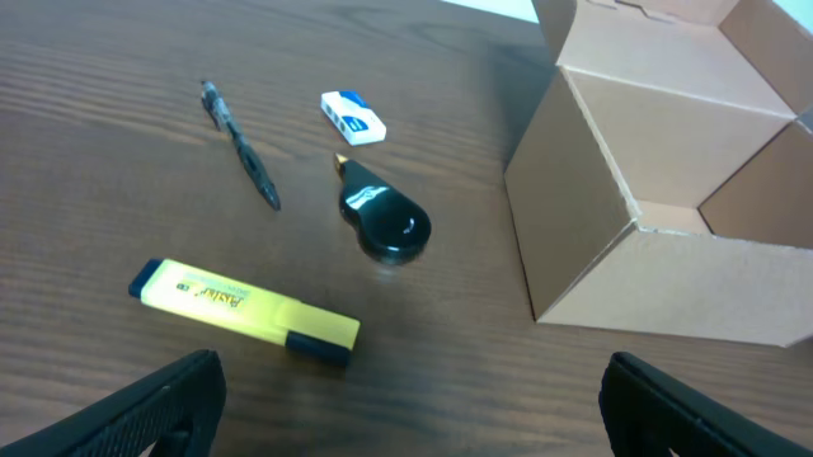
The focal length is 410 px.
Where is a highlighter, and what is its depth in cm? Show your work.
Pixel: (175, 287)
Edges: (138, 276), (354, 343)
Apparent size = √((354 − 138)² + (343 − 276)²) = 226 px
Actual size ≈ 11.5 cm
Depth = focal length × actual size / apparent size = 410 × 11.5 / 226 = 20.9 cm
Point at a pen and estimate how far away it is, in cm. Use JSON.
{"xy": [216, 107], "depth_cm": 30.3}
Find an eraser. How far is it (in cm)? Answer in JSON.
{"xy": [362, 128], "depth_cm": 31.3}
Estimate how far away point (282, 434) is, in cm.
18.9
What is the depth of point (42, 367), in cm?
18.4
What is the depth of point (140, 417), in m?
0.070
